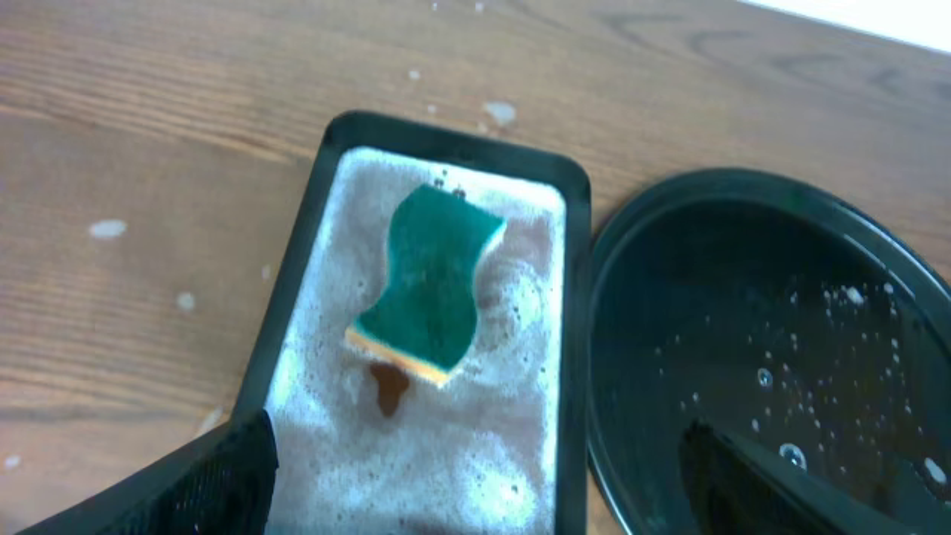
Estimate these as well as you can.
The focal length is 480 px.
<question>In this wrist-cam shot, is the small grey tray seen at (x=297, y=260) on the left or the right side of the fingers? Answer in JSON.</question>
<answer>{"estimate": "left"}</answer>
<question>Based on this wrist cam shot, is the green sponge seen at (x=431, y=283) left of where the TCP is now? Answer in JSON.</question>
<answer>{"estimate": true}</answer>
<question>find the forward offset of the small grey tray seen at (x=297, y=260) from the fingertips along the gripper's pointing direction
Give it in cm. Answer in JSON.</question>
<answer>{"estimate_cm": 21}</answer>
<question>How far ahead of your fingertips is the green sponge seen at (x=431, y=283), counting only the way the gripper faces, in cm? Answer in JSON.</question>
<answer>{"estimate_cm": 19}</answer>
